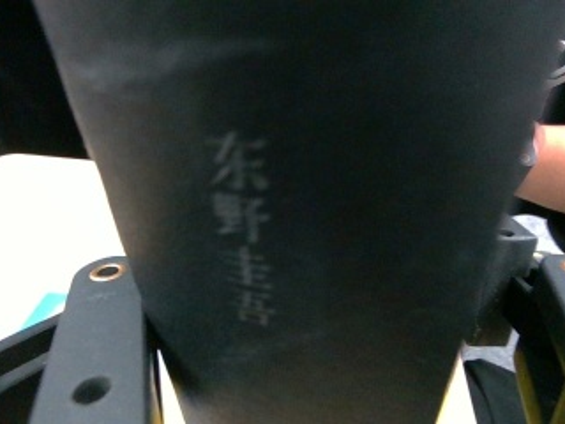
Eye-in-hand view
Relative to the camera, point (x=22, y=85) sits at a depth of one hundred seventeen centimetres.
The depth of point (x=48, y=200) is forty-seven centimetres.
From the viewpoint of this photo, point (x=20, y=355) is seven centimetres away.
